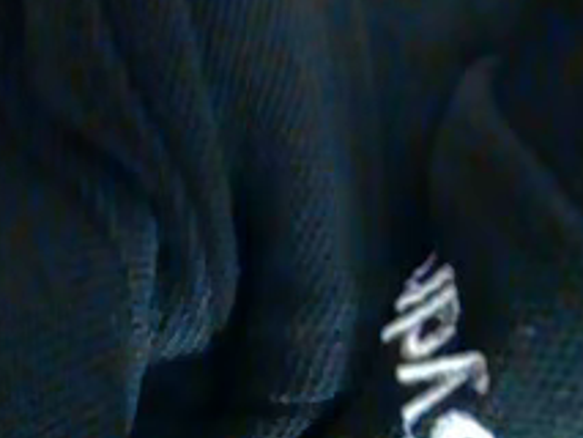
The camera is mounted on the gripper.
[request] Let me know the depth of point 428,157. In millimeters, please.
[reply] 170 mm
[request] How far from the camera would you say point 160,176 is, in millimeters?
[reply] 123 mm
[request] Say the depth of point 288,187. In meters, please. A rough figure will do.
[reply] 0.14 m
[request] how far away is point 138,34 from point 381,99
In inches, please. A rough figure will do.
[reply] 2 in
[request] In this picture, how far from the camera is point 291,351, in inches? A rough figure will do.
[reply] 5 in
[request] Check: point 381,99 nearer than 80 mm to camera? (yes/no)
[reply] No
